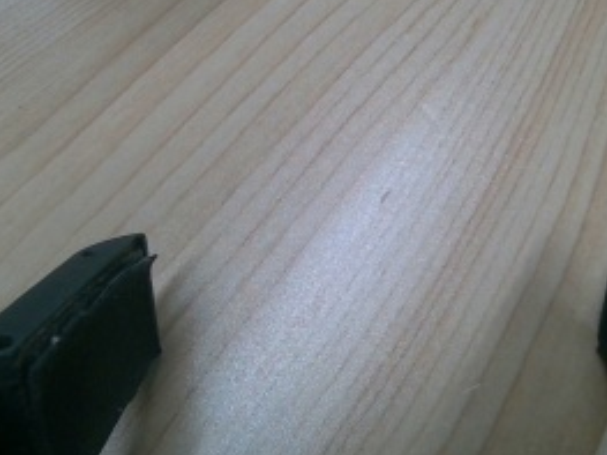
Measured from the camera, the spot at column 471, row 262 is 10.9 centimetres away.
Out of the spot at column 162, row 38 and the spot at column 137, row 386, the one further from the camera is the spot at column 162, row 38.
How much farther the spot at column 462, row 93 is than the spot at column 458, row 349 from the camera: 2.9 centimetres.
The distance of the spot at column 462, row 93 from the spot at column 471, row 262 is about 4.8 centimetres.
The camera is separated from the spot at column 231, row 449 by 9.5 centimetres.
Seen from the camera, the spot at column 474, row 239 lies at a depth of 11.1 centimetres.
